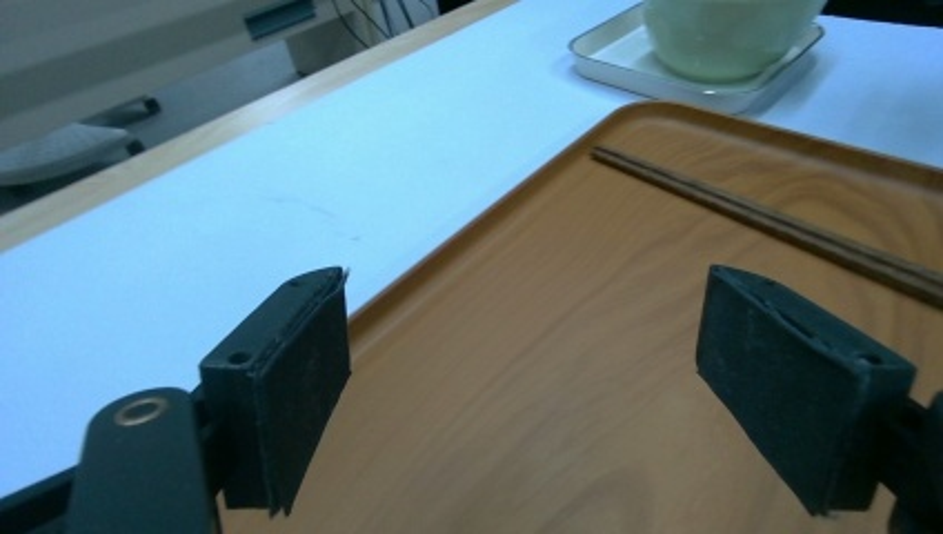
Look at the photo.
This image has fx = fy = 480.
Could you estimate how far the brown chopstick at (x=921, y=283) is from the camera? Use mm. 200 millimetres from the camera.
